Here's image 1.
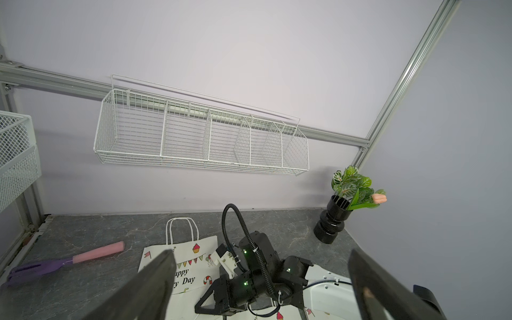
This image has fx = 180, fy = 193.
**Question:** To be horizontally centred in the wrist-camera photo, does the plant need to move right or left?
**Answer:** Left

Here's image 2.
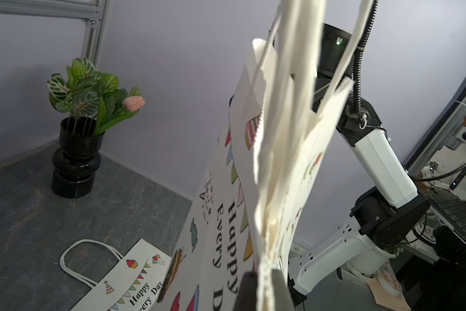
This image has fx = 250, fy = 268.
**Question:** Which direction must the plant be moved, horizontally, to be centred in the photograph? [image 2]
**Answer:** Right

